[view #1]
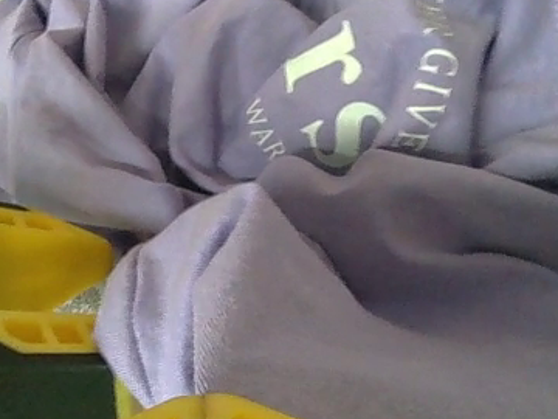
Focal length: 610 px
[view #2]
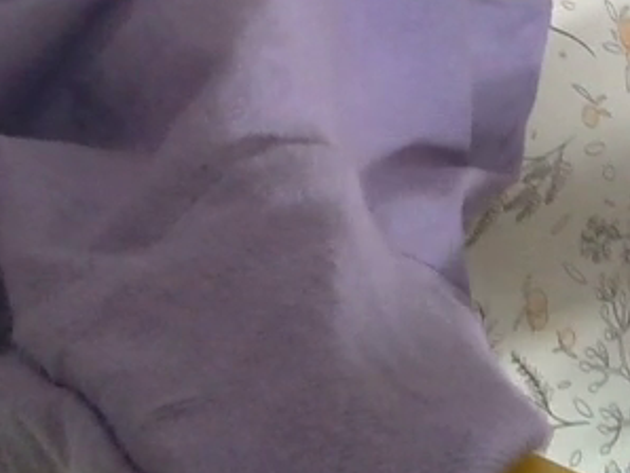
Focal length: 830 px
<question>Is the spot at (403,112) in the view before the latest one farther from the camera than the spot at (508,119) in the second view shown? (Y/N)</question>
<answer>N</answer>
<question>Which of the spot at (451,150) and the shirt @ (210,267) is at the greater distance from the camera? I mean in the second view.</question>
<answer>the spot at (451,150)</answer>
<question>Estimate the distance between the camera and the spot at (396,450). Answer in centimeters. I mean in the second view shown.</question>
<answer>6.5 cm</answer>
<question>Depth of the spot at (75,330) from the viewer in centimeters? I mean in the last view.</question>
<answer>8.4 cm</answer>
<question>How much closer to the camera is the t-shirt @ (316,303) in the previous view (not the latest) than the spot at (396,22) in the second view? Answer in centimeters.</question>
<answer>5.0 cm</answer>
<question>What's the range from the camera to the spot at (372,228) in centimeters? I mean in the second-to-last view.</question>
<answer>19.9 cm</answer>
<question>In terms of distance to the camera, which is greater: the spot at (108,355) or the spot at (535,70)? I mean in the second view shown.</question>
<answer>the spot at (535,70)</answer>
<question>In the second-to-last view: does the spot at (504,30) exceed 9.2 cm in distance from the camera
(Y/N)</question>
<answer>Y</answer>
